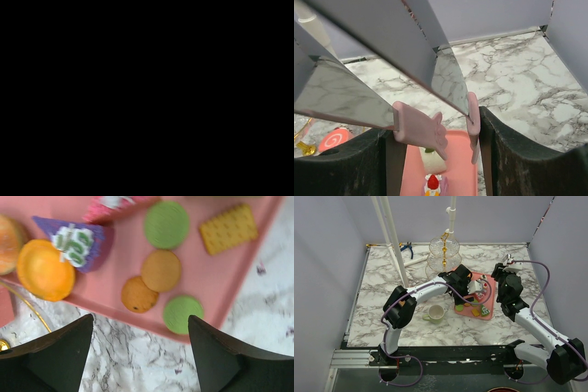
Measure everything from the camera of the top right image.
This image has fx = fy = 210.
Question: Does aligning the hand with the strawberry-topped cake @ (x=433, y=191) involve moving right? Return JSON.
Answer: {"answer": false}

